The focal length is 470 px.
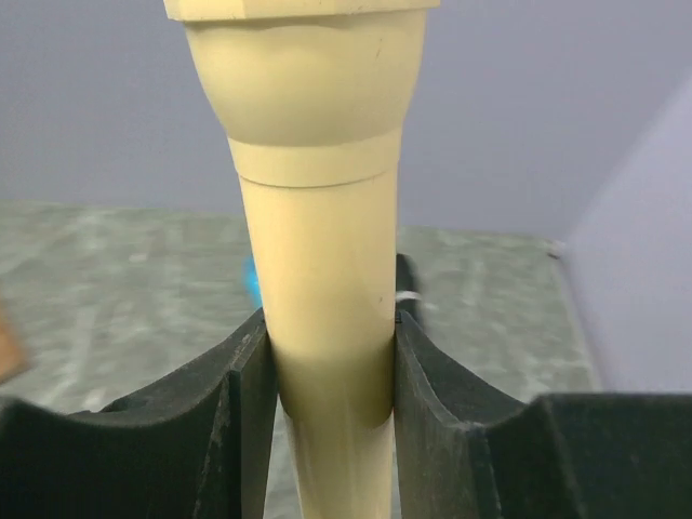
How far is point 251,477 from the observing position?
0.106m

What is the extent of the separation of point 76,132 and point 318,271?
1.983 ft

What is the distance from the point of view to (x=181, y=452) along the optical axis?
0.066 meters

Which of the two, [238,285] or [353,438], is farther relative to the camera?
[238,285]

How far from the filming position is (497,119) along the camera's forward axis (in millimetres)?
569

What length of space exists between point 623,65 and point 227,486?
1.959ft

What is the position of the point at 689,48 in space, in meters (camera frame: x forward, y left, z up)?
(0.496, -0.372, 0.229)

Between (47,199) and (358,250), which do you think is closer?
(358,250)

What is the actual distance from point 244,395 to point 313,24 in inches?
2.83

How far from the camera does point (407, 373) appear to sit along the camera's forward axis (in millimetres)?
97

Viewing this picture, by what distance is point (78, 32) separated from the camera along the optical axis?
0.484 m

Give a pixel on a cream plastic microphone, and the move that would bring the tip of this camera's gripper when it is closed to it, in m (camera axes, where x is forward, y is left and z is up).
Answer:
(319, 205), offset (-0.059, 0.002, 0.028)

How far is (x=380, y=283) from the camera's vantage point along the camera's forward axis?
107 mm

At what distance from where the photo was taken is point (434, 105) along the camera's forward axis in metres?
0.554

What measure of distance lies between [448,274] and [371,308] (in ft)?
1.934

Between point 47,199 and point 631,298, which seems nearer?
point 631,298

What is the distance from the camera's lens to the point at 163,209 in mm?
686

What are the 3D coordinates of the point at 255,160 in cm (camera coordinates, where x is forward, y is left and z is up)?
(8.8, 1.7, 1.9)
